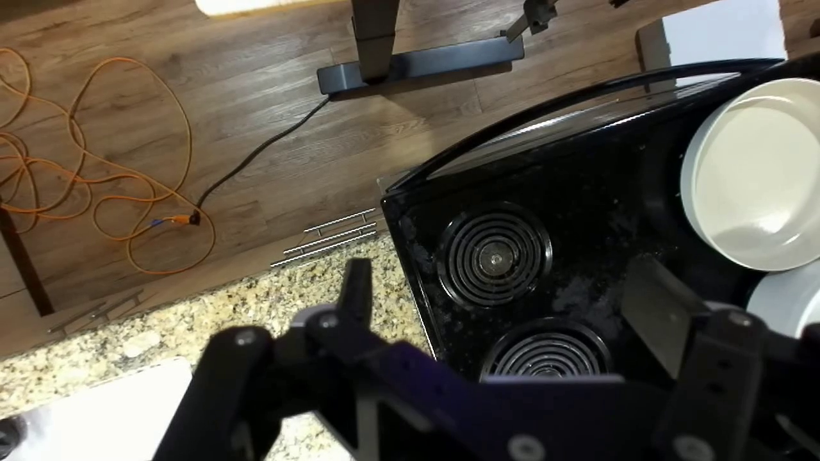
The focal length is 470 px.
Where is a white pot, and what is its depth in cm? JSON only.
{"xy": [758, 173], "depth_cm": 73.8}
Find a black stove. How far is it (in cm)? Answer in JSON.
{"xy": [595, 192], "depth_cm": 71.2}
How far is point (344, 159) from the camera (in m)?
1.570
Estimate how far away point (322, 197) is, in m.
1.579
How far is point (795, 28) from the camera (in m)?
1.668
